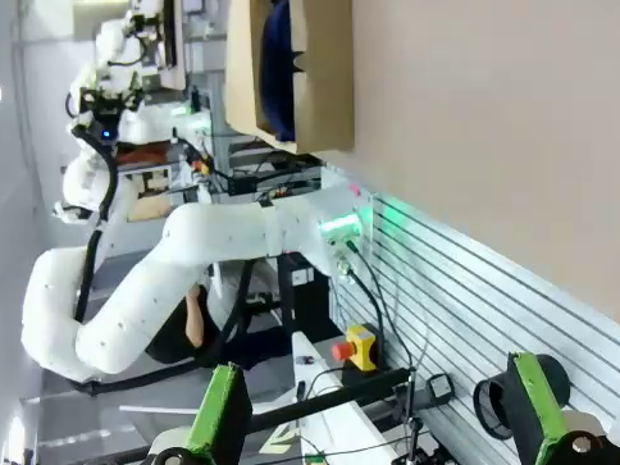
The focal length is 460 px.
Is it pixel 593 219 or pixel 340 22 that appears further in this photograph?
pixel 340 22

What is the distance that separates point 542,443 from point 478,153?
1.138ft

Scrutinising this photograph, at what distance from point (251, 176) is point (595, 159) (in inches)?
93.48

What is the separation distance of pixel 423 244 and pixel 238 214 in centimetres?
35.0

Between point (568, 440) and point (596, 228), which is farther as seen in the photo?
point (596, 228)

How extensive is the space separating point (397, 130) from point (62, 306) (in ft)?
2.234

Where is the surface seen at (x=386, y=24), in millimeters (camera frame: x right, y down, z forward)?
(83, -238, 493)

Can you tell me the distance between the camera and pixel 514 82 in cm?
34.1

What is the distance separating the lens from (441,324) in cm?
76.0

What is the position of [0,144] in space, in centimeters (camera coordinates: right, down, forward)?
(-301.3, -87.8, 378.9)

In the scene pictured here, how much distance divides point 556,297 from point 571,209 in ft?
0.798

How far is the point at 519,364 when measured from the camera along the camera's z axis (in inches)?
4.84

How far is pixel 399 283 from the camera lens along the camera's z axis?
2.846 feet

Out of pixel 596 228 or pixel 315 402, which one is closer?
pixel 596 228

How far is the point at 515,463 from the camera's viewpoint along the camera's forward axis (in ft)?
2.015

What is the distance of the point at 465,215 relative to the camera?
1.430 ft

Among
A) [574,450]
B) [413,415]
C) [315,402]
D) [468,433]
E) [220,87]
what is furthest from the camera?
[220,87]

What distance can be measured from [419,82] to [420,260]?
1.288 feet

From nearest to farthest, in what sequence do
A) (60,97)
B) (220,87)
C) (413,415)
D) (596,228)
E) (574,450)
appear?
1. (574,450)
2. (596,228)
3. (413,415)
4. (220,87)
5. (60,97)

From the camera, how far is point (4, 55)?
4.087 meters

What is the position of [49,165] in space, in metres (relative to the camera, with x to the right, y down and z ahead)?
(-3.244, -0.846, 5.148)

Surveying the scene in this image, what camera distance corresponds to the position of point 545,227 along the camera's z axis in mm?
342

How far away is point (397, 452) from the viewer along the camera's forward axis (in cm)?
81.8
